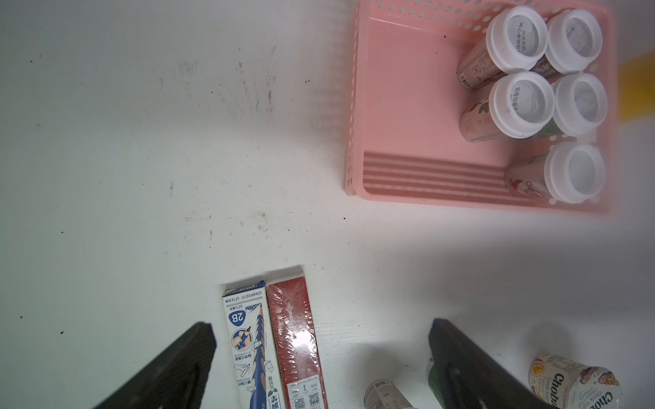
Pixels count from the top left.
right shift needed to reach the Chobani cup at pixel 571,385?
Yes.
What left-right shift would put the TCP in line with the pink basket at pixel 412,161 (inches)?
Estimate: 4.9 inches right.
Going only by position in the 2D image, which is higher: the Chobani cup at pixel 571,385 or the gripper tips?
The gripper tips are higher in the 2D image.
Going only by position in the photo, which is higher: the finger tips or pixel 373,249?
In the photo, pixel 373,249 appears higher than the finger tips.
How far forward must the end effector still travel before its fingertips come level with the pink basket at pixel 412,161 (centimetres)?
24.9 centimetres along the approach axis.
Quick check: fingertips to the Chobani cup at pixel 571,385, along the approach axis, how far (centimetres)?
9.9 centimetres or so.
